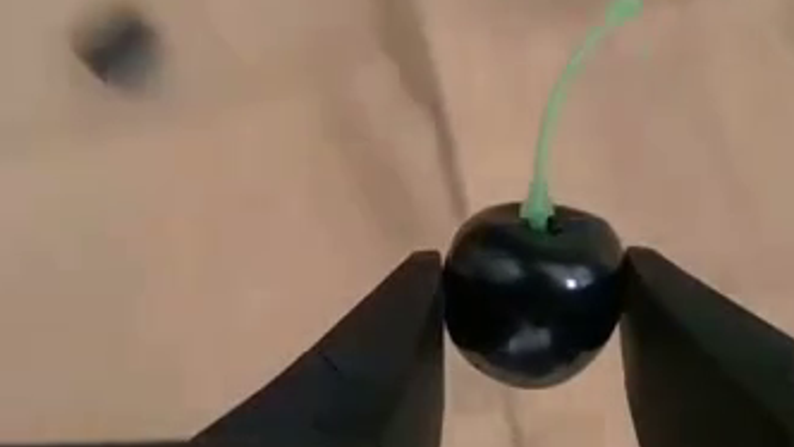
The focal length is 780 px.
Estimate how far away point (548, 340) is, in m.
0.097
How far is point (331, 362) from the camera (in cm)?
7.3
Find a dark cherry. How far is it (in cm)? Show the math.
Location: (532, 290)
Edge pixels: (529, 388), (538, 228)
Size in pixels = √((538 − 529)² + (388 − 228)²) = 160 px
Physical size ≈ 2.1 cm
Depth = focal length × physical size / size in pixels = 780 × 2.1 / 160 = 10.2 cm
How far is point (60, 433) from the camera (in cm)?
27.1
